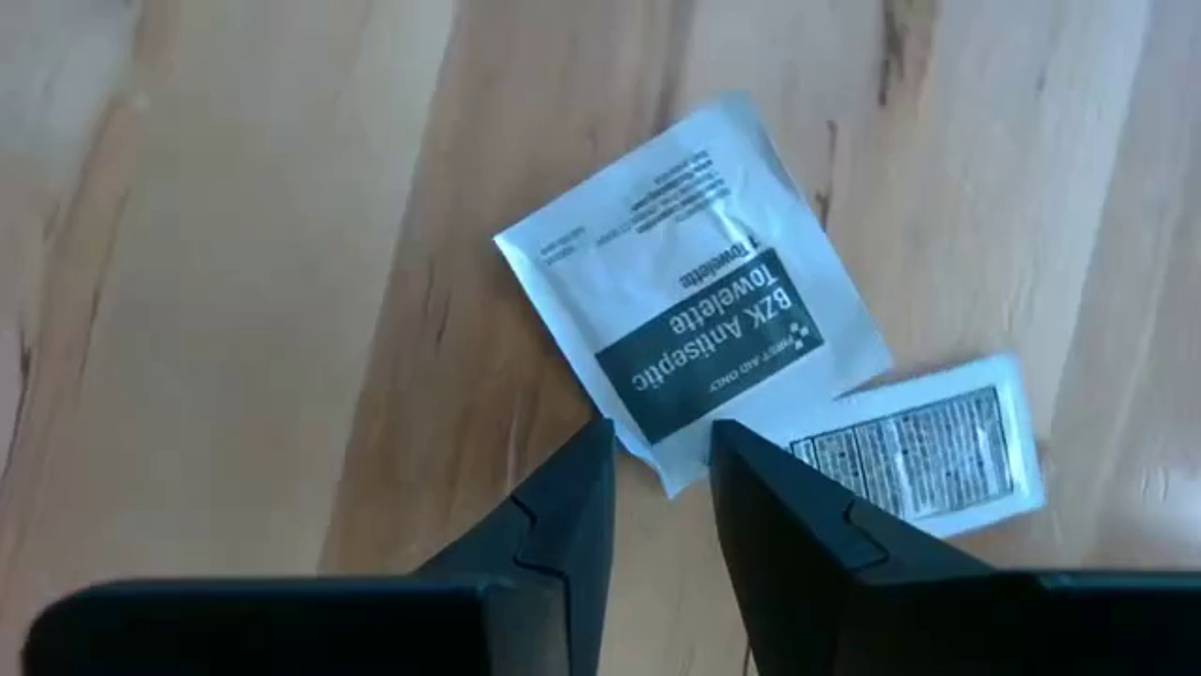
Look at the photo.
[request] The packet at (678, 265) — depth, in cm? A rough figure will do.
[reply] about 10 centimetres
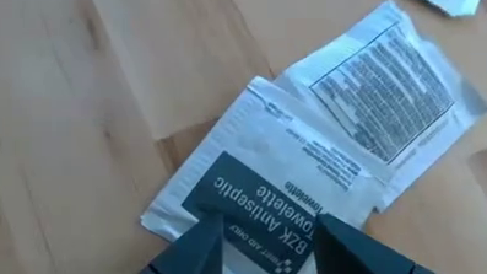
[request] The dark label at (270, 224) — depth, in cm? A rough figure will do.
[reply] about 11 centimetres
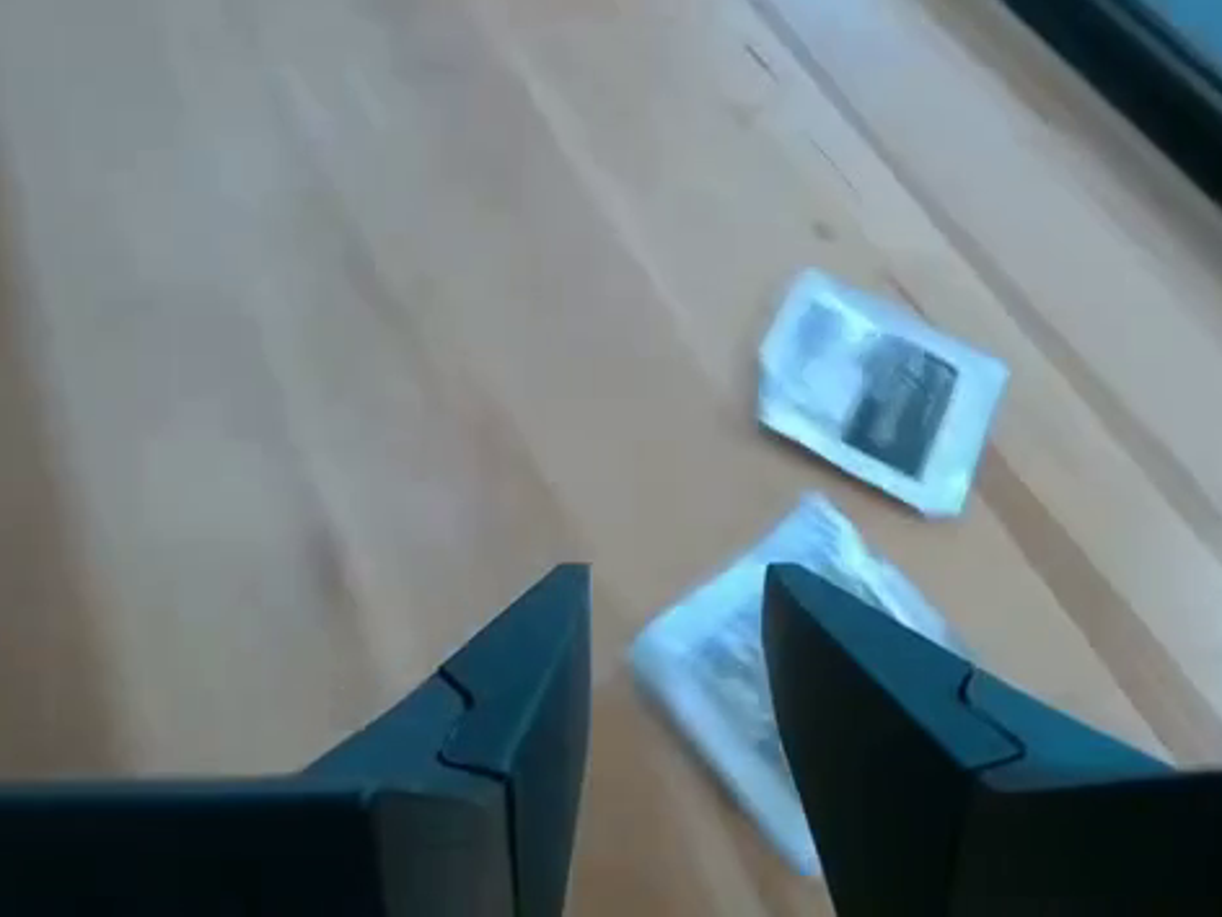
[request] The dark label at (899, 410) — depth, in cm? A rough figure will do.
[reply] about 20 centimetres
